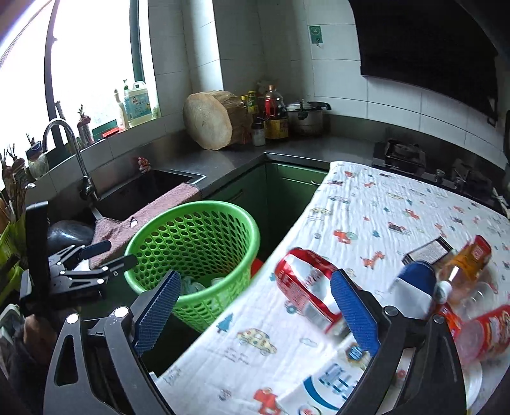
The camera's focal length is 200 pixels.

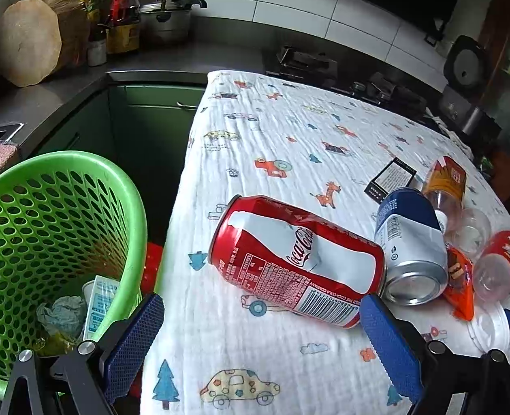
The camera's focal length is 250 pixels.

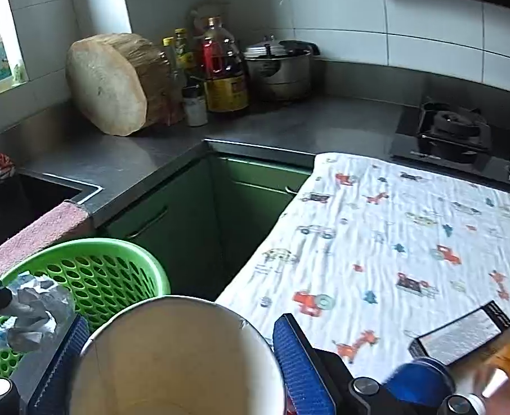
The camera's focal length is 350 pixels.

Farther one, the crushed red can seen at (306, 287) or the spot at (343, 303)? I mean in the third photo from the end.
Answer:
crushed red can seen at (306, 287)
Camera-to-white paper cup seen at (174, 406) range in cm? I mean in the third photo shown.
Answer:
9.6
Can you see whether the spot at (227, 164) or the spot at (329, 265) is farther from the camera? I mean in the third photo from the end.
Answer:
spot at (227, 164)
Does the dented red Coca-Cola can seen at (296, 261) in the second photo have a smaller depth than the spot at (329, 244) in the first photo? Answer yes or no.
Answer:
yes
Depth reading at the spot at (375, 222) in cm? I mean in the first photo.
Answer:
35.1
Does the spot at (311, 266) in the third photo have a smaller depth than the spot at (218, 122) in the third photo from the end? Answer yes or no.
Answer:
yes
